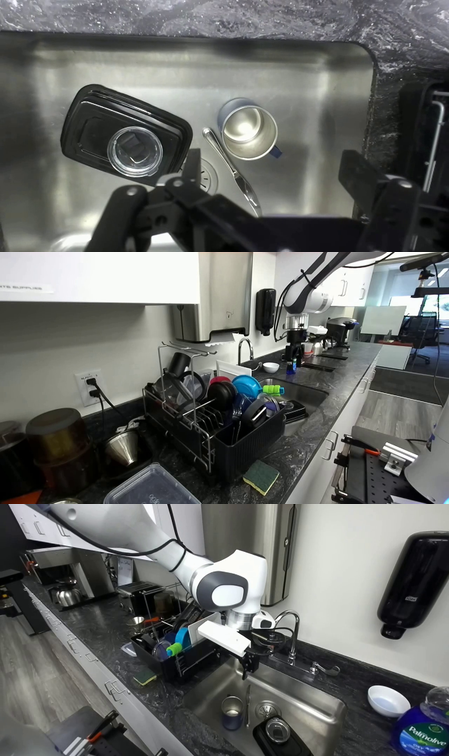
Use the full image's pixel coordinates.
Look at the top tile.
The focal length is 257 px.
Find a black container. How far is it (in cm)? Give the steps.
Position in the image: (95, 130)
Endpoints: (112, 174), (140, 99)
Size in the image = √((140 − 112)² + (174 − 99)²) = 80 px
Physical size ≈ 13.8 cm
Distance = focal length × physical size / size in the image = 257 × 13.8 / 80 = 44.3 cm
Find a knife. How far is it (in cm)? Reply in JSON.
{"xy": [228, 164], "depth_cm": 50.8}
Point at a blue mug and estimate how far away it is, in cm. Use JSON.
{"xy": [251, 134], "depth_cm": 49.3}
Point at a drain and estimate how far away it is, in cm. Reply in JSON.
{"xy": [209, 176], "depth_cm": 51.6}
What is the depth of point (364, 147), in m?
0.38
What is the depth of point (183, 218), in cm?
11.5
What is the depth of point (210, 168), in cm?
51.2
